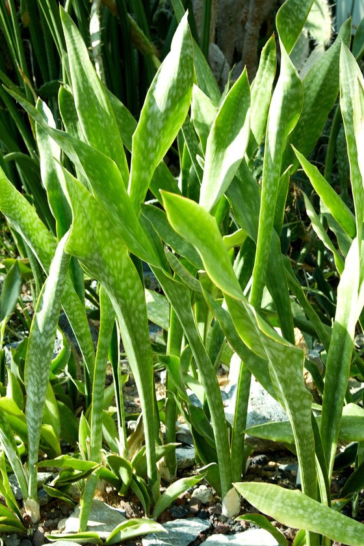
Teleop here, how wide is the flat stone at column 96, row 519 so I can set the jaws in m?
About 0.08 meters
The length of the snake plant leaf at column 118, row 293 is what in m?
About 0.52 meters
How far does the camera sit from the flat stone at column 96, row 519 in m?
About 1.83 meters
